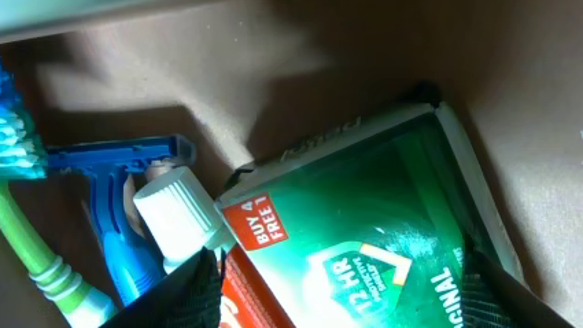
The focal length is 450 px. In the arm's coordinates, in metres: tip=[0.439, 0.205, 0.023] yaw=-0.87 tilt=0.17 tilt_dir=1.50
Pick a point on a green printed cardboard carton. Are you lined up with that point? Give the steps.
Green printed cardboard carton: at (358, 236)
Where the gripper would land: (340, 280)
Error right in the picture ≈ 0.003 m
Error up in the picture ≈ 0.012 m
Picture right, in the arm's axes = (cos(yaw), sin(yaw)) = (cos(-0.87), sin(-0.87)) = (0.645, -0.764)
Picture up, in the arm's axes = (-sin(yaw), cos(yaw)) = (0.764, 0.645)
Move = error right × picture right + error up × picture up = 0.003 × (0.645, -0.764) + 0.012 × (0.764, 0.645) = (0.011, 0.005) m
New position = tip + move = (0.439, 0.205) + (0.011, 0.005) = (0.450, 0.210) m
Distance to move = √(0.011² + 0.005²) = 0.012 m
Lined up (within 0.02 m)? 0.012 < 0.02, so yes
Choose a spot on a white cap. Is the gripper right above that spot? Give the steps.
White cap: at (180, 216)
Where the gripper would land: (340, 280)
Error right in the picture ≈ -0.042 m
Error up in the picture ≈ 0.006 m
Picture right, in the arm's axes = (cos(yaw), sin(yaw)) = (cos(-0.87), sin(-0.87)) = (0.645, -0.764)
Picture up, in the arm's axes = (-sin(yaw), cos(yaw)) = (0.764, 0.645)
Move = error right × picture right + error up × picture up = -0.042 × (0.645, -0.764) + 0.006 × (0.764, 0.645) = (-0.023, 0.036) m
New position = tip + move = (0.439, 0.205) + (-0.023, 0.036) = (0.416, 0.241) m
Distance to move = √((-0.023)² + 0.036²) = 0.043 m
Lined up (within 0.02 m)? 0.043 ≥ 0.02, so no
